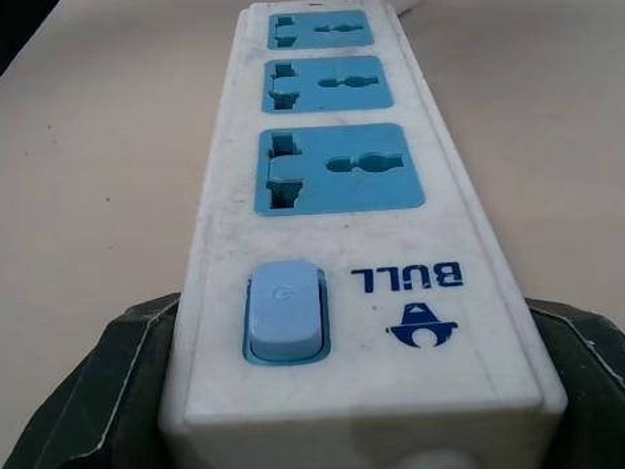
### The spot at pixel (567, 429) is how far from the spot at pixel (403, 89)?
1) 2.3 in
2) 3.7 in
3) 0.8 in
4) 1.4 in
2) 3.7 in

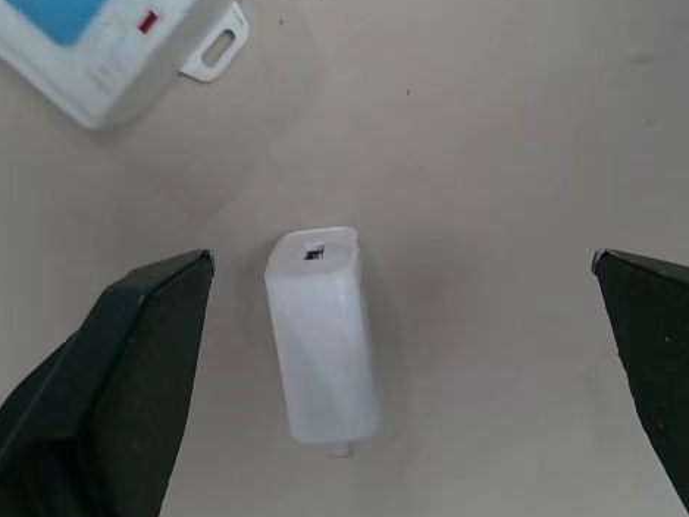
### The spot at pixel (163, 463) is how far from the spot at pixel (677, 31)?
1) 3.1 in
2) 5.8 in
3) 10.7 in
2) 5.8 in

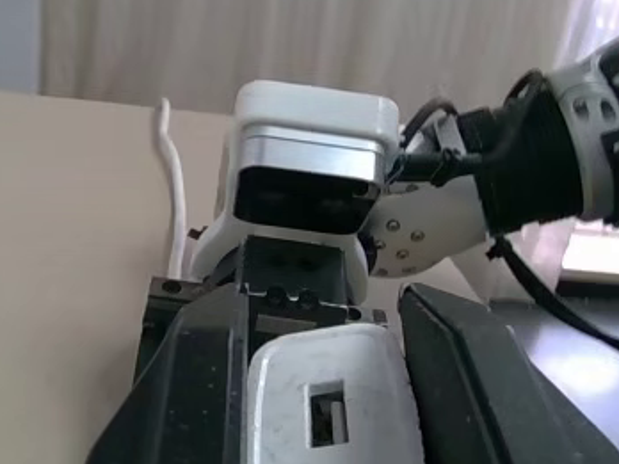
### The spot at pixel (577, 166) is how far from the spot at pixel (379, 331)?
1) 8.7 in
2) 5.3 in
1) 8.7 in

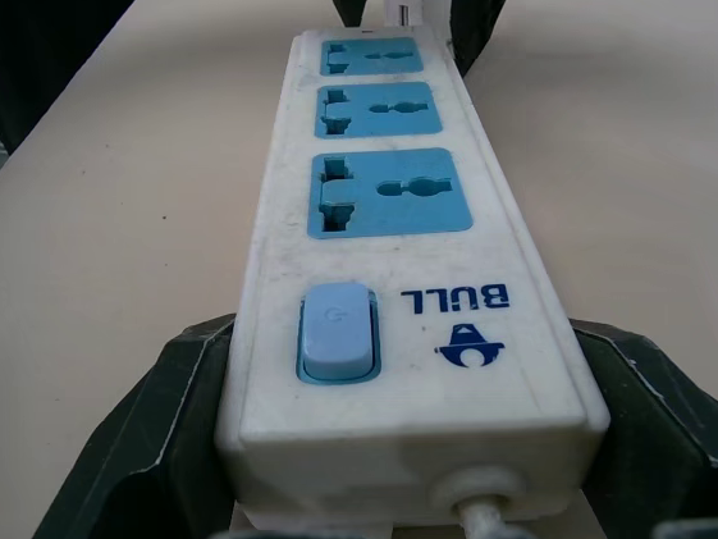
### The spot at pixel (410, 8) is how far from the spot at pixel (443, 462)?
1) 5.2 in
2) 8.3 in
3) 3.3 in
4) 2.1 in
2) 8.3 in

